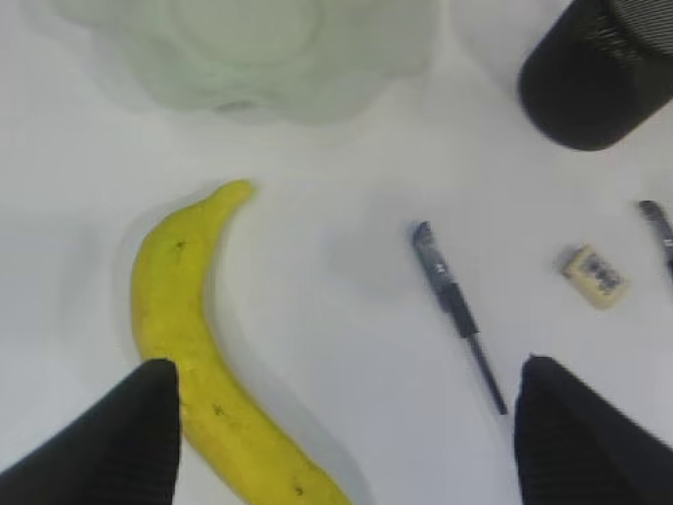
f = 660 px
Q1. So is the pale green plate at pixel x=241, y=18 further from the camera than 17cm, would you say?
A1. yes

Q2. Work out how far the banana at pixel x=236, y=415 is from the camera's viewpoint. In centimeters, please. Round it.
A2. 30

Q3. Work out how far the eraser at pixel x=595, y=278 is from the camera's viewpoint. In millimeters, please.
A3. 386

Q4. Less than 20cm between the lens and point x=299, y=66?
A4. no

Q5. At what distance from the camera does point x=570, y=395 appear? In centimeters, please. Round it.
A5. 10

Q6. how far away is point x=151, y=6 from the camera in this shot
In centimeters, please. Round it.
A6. 39

